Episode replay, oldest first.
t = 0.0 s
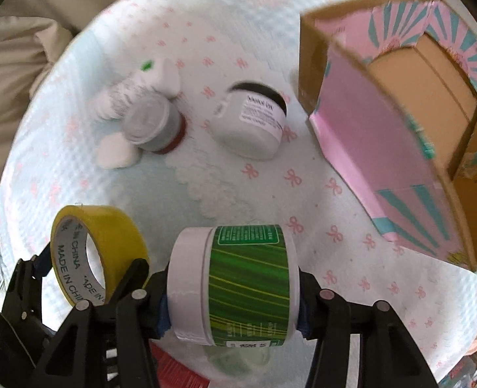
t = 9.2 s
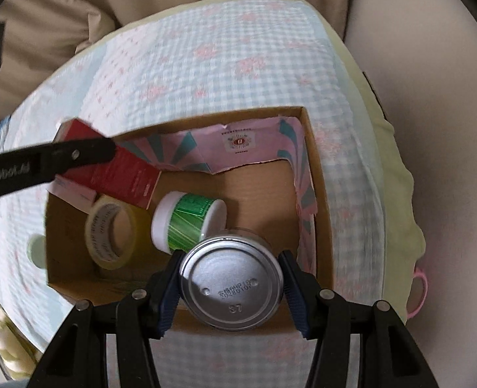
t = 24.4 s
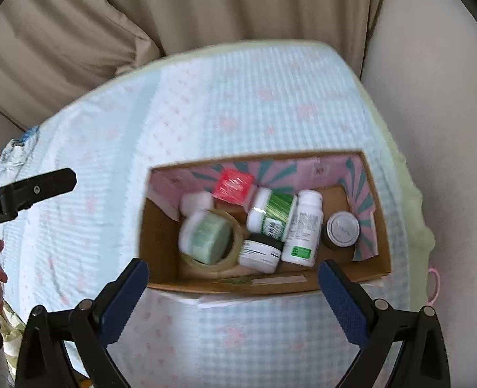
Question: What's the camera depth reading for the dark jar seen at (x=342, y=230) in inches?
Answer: Somewhere near 10.1 inches.

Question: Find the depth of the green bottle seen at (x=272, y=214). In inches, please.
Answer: The camera is 10.2 inches from the green bottle seen at (x=272, y=214).

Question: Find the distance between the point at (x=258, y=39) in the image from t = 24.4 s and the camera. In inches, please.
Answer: Its depth is about 25.2 inches.

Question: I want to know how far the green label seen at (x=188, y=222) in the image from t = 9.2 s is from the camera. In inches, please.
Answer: About 6.8 inches.

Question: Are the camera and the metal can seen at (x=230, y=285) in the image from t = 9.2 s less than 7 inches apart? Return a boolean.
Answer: True

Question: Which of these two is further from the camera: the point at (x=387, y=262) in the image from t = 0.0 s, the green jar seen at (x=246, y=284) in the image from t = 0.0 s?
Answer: The point at (x=387, y=262) in the image from t = 0.0 s is farther.

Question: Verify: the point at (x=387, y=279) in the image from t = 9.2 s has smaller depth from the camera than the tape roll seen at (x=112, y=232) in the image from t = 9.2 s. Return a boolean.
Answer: True

